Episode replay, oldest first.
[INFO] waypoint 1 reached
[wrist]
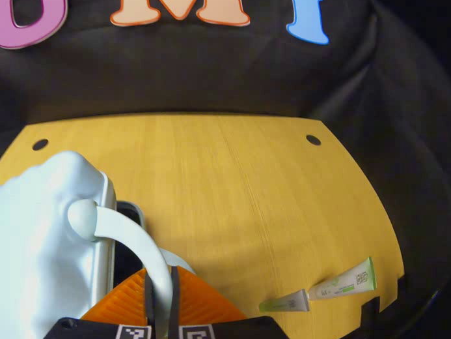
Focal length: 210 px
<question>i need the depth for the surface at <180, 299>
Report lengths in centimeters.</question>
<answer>8.8</answer>
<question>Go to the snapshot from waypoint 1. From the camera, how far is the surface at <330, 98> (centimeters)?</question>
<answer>58.7</answer>
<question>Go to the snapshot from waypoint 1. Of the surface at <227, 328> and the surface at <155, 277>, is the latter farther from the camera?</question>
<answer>Yes.</answer>
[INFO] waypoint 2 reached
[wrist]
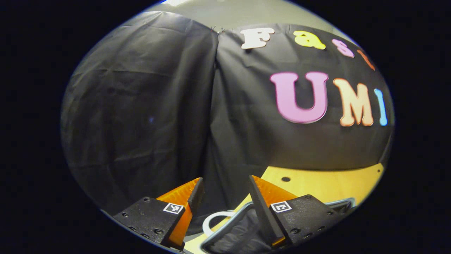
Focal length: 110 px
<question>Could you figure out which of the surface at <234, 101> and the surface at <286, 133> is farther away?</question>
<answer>surface at <234, 101></answer>
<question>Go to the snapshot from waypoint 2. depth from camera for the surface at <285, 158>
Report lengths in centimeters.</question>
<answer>50.4</answer>
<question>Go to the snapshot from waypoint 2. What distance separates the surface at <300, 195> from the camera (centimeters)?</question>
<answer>34.5</answer>
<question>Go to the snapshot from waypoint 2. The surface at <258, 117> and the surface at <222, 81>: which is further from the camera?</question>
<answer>surface at <222, 81></answer>
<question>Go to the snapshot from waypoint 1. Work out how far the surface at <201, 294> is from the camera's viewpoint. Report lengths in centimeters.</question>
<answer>9.7</answer>
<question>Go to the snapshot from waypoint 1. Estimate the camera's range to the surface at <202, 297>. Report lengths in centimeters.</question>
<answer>9.4</answer>
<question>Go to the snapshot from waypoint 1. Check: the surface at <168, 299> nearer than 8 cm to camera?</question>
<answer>No.</answer>
